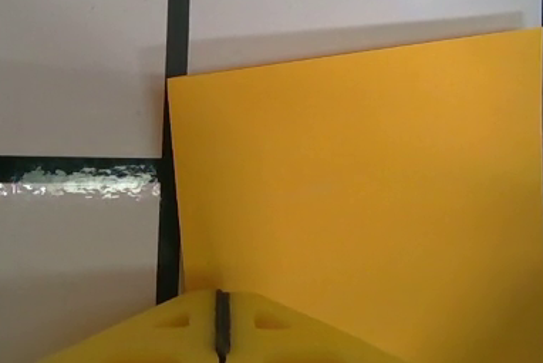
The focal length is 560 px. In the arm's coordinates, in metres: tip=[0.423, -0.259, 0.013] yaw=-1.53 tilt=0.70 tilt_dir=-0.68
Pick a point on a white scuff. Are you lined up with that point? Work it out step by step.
White scuff: at (124, 180)
Where the gripper would land if lowered straight down: (213, 315)
Offset right in the image ≈ -0.016 m
Offset up in the image ≈ 0.025 m
Image right, in the arm's axes = (cos(yaw), sin(yaw)) = (cos(-1.53), sin(-1.53)) = (0.041, -0.999)
Image up, in the arm's axes = (-sin(yaw), cos(yaw)) = (0.999, 0.041)
Move = offset right * image right + offset up * image up = -0.016 * (0.041, -0.999) + 0.025 * (0.999, 0.041) = (0.024, 0.017) m
Goal = tip + move = (0.423, -0.259) + (0.024, 0.017) = (0.447, -0.242) m
Distance to move = sqrt(0.024^2 + 0.017^2) = 0.029 m
Lined up (within 0.02 m)? 0.029 >= 0.02, so no
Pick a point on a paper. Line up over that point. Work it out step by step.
Paper: at (361, 190)
Where the gripper would land if lowered straight down: (213, 315)
Offset right in the image ≈ 0.033 m
Offset up in the image ≈ 0.021 m
Image right, in the arm's axes = (cos(yaw), sin(yaw)) = (cos(-1.53), sin(-1.53)) = (0.041, -0.999)
Image up, in the arm's axes = (-sin(yaw), cos(yaw)) = (0.999, 0.041)
Move = offset right * image right + offset up * image up = 0.033 * (0.041, -0.999) + 0.021 * (0.999, 0.041) = (0.022, -0.032) m
Goal = tip + move = (0.423, -0.259) + (0.022, -0.032) = (0.445, -0.291) m
Distance to move = sqrt(0.022^2 + (-0.032)^2) = 0.039 m
Lined up to begin with (within 0.02 m)? 0.039 >= 0.02, so no
